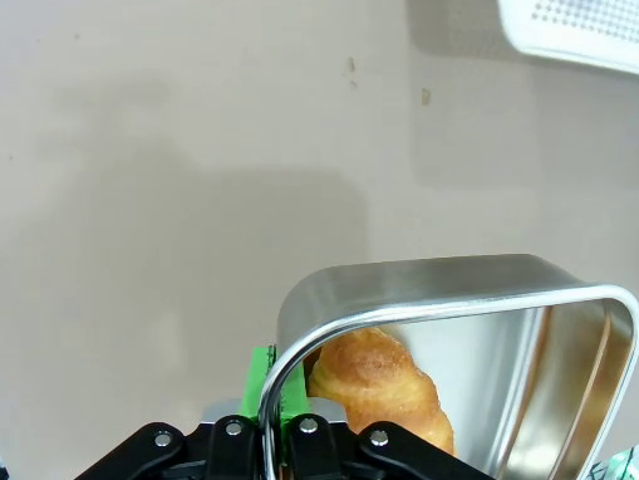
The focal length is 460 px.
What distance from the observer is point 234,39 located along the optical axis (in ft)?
0.92

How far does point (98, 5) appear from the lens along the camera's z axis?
0.839 ft

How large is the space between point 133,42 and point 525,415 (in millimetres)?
318

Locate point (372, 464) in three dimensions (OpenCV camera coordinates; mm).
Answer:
(13, 52, 97)

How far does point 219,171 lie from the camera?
29.8 cm

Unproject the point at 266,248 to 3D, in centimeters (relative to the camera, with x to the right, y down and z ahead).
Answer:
(-3.7, 0.6, 31.5)

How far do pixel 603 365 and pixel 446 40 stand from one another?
0.25 m

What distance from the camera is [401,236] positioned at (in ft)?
1.09

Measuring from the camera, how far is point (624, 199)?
37.1 centimetres

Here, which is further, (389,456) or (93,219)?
(93,219)

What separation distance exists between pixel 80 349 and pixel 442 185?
29.9cm

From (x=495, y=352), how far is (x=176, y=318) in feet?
0.73

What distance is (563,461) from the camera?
16.2cm

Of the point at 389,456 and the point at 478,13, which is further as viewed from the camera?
the point at 478,13

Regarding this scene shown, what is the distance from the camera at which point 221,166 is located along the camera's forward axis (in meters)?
0.30

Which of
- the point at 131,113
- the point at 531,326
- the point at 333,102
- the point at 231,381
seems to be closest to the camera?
the point at 531,326

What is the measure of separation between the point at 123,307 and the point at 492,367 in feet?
0.81

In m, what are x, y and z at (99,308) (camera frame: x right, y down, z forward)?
(-0.159, 0.049, 0.301)

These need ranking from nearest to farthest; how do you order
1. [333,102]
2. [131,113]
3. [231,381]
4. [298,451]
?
[298,451] → [131,113] → [333,102] → [231,381]

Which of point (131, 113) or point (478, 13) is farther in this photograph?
point (478, 13)

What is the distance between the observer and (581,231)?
0.37 meters

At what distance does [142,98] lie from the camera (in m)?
0.28

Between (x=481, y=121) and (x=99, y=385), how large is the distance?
1.171ft
